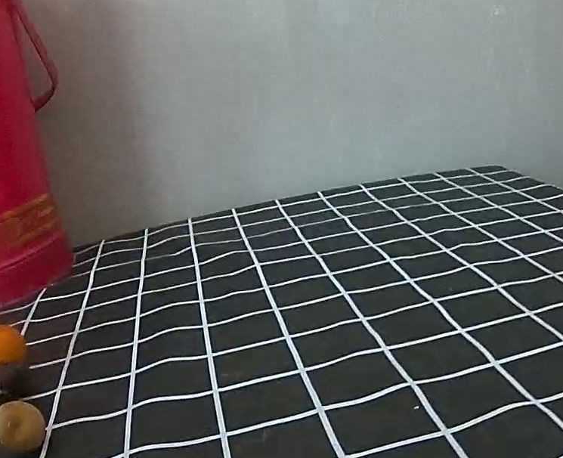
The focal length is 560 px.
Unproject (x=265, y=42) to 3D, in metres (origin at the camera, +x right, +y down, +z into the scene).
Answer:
(-0.018, -0.199, 0.578)

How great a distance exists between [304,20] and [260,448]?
47.7 centimetres

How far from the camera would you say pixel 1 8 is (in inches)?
16.44

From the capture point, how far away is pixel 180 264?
46.6 cm

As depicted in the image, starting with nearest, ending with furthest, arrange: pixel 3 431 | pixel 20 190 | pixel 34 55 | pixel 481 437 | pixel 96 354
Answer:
pixel 481 437 → pixel 3 431 → pixel 96 354 → pixel 20 190 → pixel 34 55

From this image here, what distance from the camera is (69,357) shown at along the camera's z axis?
13.10 inches

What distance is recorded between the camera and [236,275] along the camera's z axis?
16.45 inches

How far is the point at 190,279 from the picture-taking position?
16.82 inches

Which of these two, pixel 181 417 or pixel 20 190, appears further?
pixel 20 190

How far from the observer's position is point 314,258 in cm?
42.8

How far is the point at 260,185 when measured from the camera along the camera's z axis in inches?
24.13

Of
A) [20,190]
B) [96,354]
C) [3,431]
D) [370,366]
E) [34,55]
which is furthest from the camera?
[34,55]

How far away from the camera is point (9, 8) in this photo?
0.431 m

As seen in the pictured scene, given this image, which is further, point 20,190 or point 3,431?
point 20,190

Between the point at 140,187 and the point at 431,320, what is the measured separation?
1.232ft

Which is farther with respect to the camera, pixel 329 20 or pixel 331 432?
pixel 329 20

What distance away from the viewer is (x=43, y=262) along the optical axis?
1.537ft

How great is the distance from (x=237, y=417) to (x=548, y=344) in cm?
16.4

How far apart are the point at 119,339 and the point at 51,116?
0.311 metres

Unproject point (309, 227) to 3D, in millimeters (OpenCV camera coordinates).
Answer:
(24, -1, 498)

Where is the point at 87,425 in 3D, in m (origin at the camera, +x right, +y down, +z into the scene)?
(-0.099, 0.095, 0.259)

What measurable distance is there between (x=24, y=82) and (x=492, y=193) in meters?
0.455

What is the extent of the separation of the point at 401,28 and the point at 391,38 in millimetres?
18
